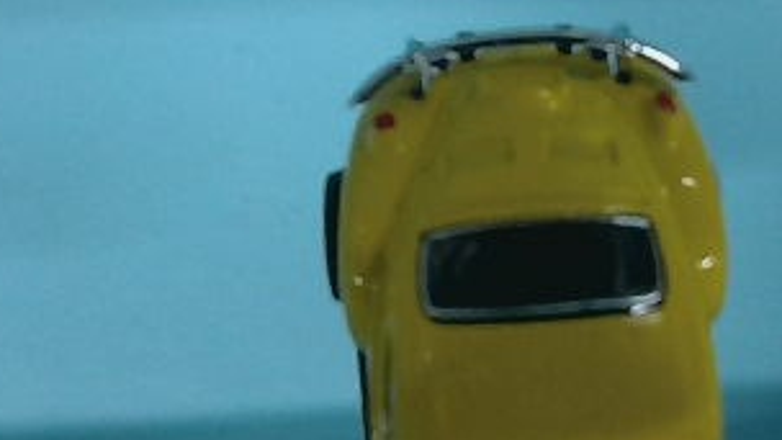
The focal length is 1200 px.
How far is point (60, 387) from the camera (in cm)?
26.1
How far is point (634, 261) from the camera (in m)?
0.14
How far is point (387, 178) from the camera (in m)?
0.15
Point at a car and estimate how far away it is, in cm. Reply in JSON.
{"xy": [526, 240], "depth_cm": 13.9}
